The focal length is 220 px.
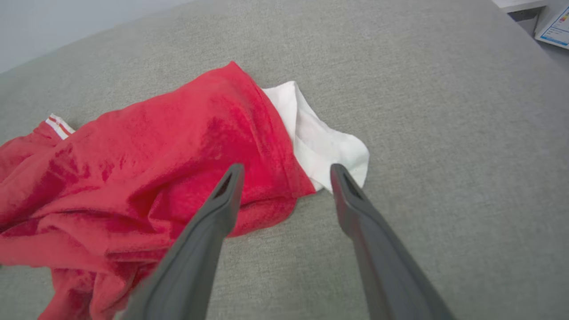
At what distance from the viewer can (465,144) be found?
166 mm

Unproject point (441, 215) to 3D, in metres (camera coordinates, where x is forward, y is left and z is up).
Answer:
(0.149, -0.111, -0.041)

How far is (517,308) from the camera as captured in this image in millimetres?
121

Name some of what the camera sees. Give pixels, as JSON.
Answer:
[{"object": "printed sheet", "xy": [553, 28]}]

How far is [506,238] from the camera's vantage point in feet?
0.449

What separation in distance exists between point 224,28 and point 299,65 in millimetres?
128

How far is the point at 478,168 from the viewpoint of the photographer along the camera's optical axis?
15.8 centimetres

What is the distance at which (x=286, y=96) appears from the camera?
0.185 m

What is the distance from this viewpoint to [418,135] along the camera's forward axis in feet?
0.574

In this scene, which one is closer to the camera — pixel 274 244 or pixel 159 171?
pixel 159 171

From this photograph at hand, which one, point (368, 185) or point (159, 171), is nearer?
point (159, 171)

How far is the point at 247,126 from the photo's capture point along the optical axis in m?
0.151

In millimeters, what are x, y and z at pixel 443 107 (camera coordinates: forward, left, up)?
(182, -136, 43)

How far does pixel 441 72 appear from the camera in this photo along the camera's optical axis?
7.76 inches

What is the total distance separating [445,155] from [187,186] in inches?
7.69

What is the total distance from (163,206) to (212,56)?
18.2 cm

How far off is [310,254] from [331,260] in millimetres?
15
